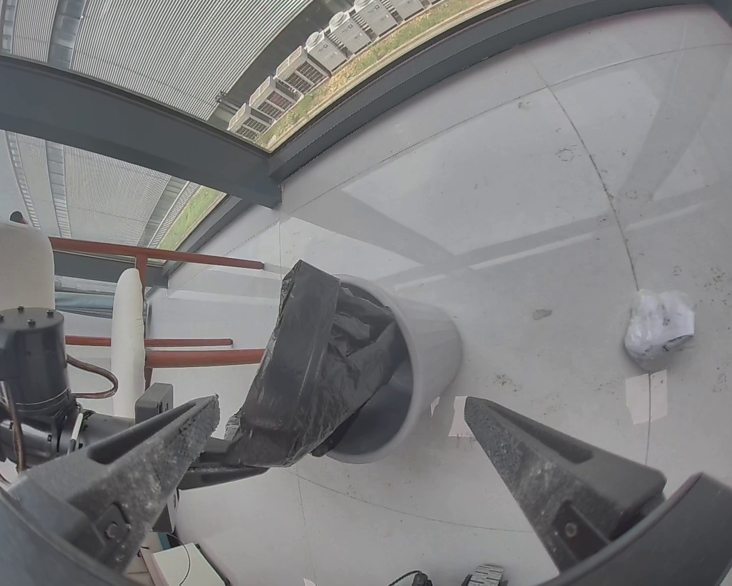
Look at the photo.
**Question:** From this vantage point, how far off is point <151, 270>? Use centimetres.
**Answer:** ~151.8 centimetres

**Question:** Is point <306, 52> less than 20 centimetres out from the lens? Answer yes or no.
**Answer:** no

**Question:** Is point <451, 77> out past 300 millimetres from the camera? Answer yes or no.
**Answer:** yes

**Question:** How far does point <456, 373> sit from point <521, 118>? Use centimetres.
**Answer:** ~48.6 centimetres

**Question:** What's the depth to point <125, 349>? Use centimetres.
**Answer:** ~27.8 centimetres

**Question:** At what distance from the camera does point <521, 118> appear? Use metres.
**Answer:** ~0.391 metres

